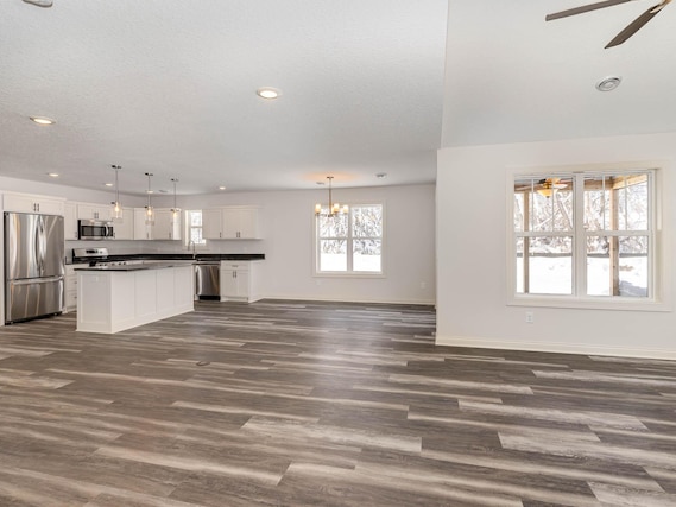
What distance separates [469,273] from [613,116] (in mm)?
2138

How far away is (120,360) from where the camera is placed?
3985mm

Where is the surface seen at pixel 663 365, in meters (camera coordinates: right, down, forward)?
(3.35, 1.15, 3.82)

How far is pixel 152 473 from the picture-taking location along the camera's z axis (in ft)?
6.61

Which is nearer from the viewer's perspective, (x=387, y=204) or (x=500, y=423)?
(x=500, y=423)

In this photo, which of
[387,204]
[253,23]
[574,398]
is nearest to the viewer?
[253,23]

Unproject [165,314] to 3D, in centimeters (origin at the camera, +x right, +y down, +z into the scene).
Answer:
(-298, 105, 632)

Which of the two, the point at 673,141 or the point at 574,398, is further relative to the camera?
the point at 673,141

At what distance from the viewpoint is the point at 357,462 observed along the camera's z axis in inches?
83.9

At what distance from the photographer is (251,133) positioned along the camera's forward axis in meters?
3.94

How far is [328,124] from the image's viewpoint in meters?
3.64

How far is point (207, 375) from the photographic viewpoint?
353 centimetres

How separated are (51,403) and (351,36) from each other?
3.49 m

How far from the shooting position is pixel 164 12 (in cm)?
190

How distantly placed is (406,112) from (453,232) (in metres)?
1.78

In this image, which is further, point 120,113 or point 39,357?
point 39,357

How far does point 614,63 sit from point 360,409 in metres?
3.38

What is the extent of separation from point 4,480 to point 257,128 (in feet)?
10.7

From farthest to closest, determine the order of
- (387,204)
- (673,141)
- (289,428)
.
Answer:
(387,204) → (673,141) → (289,428)

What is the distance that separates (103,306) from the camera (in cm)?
519

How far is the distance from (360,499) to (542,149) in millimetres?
4152

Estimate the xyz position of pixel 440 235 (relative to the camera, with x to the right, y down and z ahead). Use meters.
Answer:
(1.27, -0.22, 4.59)

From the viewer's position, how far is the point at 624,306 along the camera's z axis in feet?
13.5
